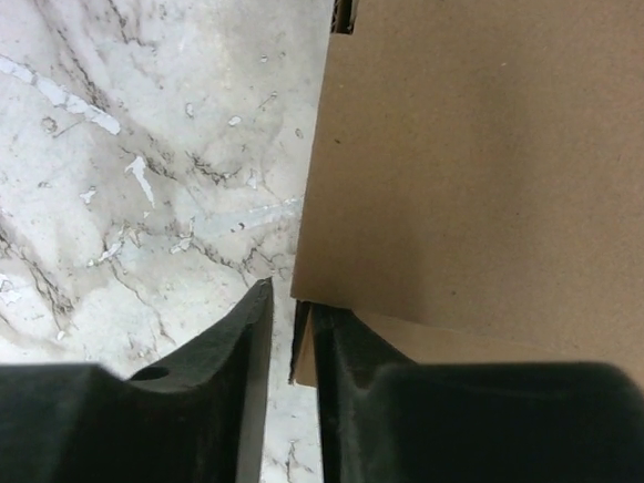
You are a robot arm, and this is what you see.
[request] Need to know if the surface at column 296, row 119 is further from the camera than the surface at column 468, row 131.
[reply] Yes.
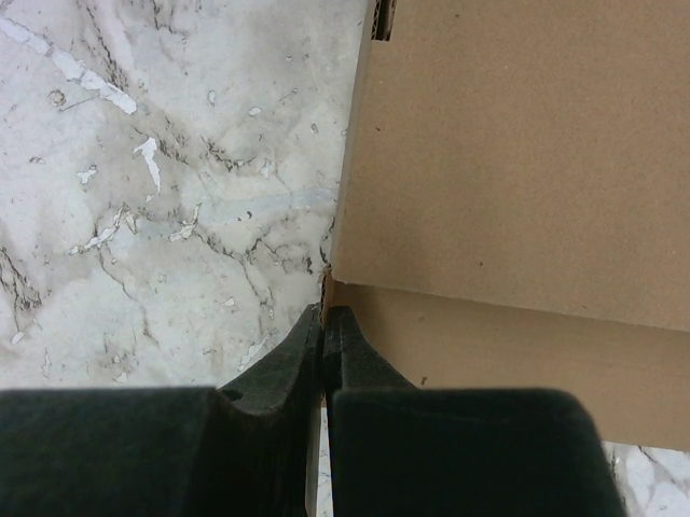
[request] Need to know if the surface at column 654, row 282 is further from the camera than the surface at column 122, row 336.
[reply] No.
